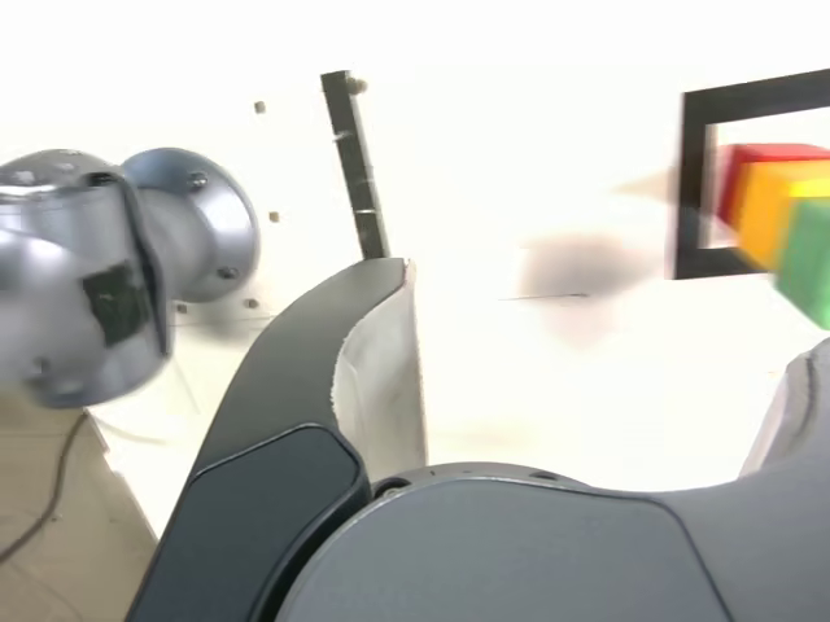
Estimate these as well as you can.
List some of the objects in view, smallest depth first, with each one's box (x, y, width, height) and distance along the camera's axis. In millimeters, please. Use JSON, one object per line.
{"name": "green block", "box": [776, 198, 54, 131], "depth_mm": 192}
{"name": "yellow block", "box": [738, 161, 92, 110], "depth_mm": 214}
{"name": "black square frame", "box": [673, 70, 157, 210], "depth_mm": 263}
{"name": "red block", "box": [717, 144, 113, 84], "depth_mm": 282}
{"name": "black metal strip", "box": [322, 71, 67, 188], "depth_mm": 288}

